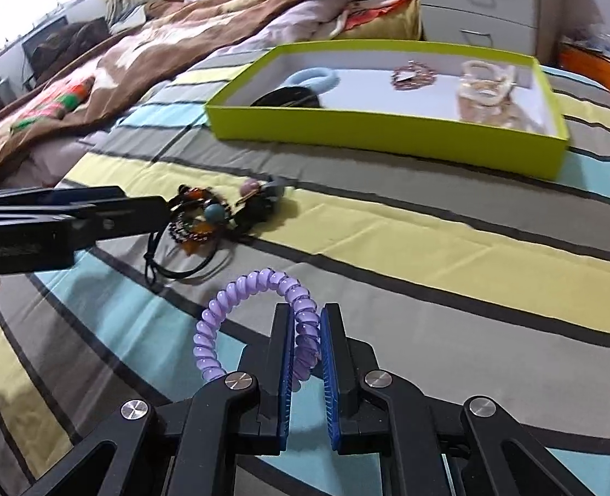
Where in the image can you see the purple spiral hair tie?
(246, 317)

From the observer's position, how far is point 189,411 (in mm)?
64

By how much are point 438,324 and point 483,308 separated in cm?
2.3

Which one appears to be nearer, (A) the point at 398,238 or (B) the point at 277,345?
(B) the point at 277,345

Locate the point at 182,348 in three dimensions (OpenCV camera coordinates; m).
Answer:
(-0.062, 0.052, 0.158)

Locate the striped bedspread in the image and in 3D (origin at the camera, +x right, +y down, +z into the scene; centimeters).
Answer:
(471, 245), at (8.7, 0.0, 16.1)

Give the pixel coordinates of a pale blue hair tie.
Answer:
(315,77)

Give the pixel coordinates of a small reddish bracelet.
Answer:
(413,75)

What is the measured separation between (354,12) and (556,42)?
72.1 cm

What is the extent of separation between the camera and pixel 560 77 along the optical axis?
253 millimetres

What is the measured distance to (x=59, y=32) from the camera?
1562 millimetres

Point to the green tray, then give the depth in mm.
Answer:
(389, 130), 202 mm

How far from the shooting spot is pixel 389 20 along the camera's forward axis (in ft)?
2.681

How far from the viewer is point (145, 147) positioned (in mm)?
302

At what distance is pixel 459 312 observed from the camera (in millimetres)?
141

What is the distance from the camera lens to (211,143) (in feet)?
0.903

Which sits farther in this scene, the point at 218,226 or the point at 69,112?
the point at 69,112

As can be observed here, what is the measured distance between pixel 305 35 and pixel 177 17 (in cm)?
101.6

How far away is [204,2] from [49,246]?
1587mm

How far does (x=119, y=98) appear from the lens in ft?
1.901

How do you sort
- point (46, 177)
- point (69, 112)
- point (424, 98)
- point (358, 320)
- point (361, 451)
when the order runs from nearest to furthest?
1. point (361, 451)
2. point (358, 320)
3. point (424, 98)
4. point (46, 177)
5. point (69, 112)

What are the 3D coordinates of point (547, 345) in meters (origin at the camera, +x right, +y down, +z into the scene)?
(0.109, 0.045, 0.119)
